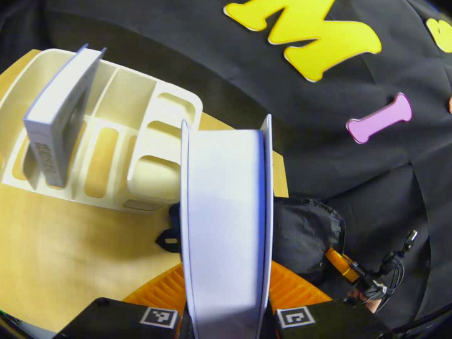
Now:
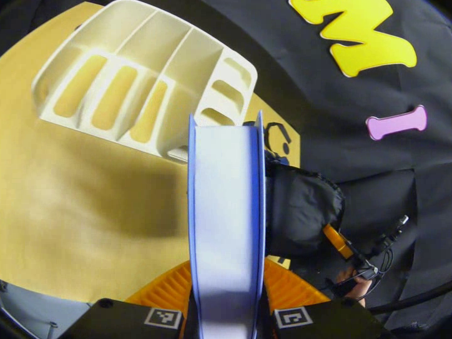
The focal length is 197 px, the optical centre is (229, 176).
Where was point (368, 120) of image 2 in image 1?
[348, 124]
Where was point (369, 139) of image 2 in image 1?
[356, 144]
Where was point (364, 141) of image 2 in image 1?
[351, 147]
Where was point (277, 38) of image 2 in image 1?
[222, 56]
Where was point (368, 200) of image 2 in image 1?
[370, 208]
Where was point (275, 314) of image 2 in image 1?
on the gripper
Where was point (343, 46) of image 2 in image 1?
[296, 48]
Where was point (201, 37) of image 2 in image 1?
[130, 76]
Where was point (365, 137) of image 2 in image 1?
[350, 142]
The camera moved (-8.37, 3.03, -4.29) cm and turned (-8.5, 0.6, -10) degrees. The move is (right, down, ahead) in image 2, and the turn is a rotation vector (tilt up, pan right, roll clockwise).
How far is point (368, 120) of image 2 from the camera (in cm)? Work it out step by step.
Same point in image 1: (348, 124)
Lens distortion: too large to triangulate
Estimated depth ≈ 59.1 cm
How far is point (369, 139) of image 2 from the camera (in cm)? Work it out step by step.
Same point in image 1: (356, 144)
Lens distortion: too large to triangulate
Estimated depth ≈ 71.2 cm
